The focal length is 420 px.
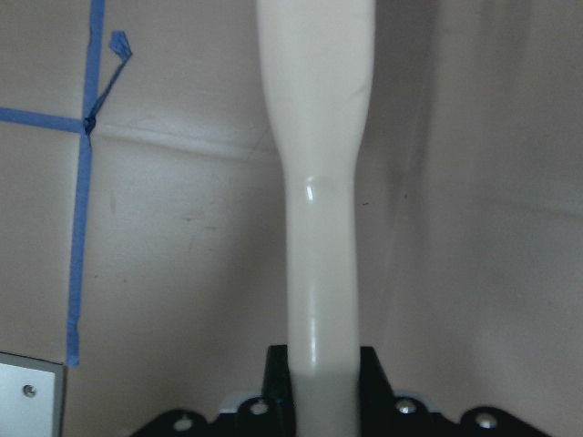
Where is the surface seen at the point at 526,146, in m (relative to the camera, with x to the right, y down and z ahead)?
(0.169, -0.054, 0.306)

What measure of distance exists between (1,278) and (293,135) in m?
0.309

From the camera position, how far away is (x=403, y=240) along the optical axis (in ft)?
1.049

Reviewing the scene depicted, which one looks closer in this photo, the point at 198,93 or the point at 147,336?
the point at 198,93

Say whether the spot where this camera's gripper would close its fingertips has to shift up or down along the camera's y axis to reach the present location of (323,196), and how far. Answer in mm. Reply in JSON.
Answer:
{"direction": "up", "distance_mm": 66}

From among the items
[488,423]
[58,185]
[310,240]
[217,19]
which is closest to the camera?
[488,423]

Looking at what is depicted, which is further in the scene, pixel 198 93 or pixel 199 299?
pixel 199 299

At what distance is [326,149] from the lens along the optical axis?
0.145 meters

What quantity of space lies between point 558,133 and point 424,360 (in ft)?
0.645

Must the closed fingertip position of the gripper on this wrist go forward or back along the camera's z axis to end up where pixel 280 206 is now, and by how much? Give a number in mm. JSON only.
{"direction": "forward", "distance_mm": 159}

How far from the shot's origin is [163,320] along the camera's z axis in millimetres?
336

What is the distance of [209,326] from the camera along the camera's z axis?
33.6cm

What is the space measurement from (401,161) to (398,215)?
0.040 metres

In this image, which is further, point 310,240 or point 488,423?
point 310,240

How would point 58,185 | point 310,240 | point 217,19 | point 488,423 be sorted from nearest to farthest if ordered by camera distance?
1. point 488,423
2. point 310,240
3. point 217,19
4. point 58,185

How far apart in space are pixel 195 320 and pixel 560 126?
310 mm

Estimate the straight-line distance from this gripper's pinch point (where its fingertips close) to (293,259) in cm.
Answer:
4.9

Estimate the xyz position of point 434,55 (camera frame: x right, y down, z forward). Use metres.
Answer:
(0.099, -0.117, 0.299)

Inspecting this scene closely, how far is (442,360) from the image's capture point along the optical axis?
13.14 inches

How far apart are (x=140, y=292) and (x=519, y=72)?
12.84 inches

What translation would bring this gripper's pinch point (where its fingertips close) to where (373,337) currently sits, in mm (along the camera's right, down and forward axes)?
(50, 35, 172)

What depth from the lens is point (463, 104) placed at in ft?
0.995

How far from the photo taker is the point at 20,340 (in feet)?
1.126

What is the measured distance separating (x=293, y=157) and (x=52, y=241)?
265 millimetres

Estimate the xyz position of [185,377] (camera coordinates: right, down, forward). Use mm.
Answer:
(-88, 128, 343)

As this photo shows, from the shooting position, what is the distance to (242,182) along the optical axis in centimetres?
31.8

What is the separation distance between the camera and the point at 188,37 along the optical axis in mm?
303
